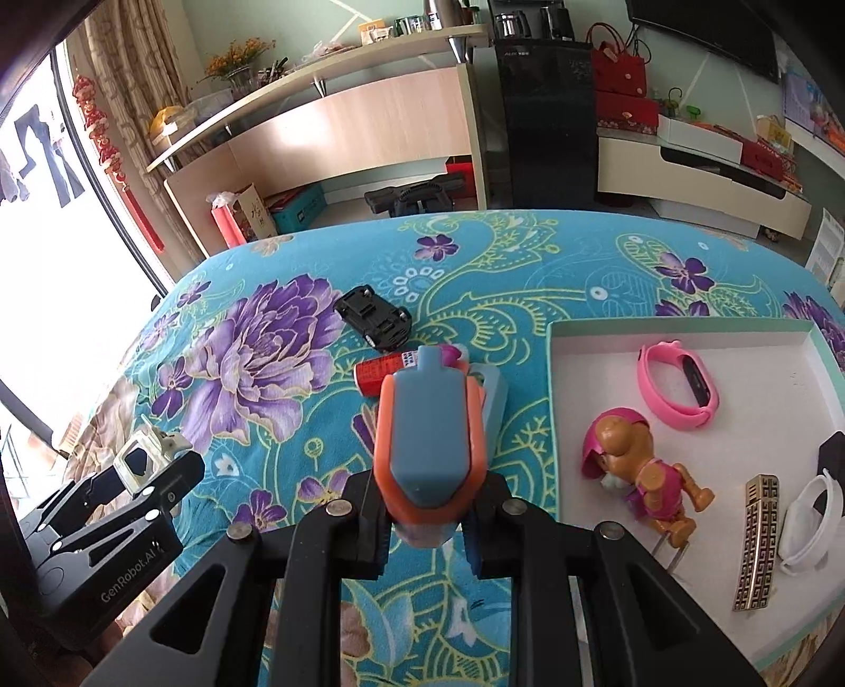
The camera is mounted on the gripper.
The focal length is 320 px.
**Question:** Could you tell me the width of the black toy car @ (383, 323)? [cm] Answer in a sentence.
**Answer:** For the black toy car @ (383, 323), the width is 3 centimeters.

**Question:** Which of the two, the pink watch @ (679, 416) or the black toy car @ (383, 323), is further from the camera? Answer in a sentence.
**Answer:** In this photo, of the pink watch @ (679, 416) and the black toy car @ (383, 323), the more distant one is the black toy car.

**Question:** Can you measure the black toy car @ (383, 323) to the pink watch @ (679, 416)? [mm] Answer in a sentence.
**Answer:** The straight-line distance between the black toy car @ (383, 323) and the pink watch @ (679, 416) is 206 millimeters.

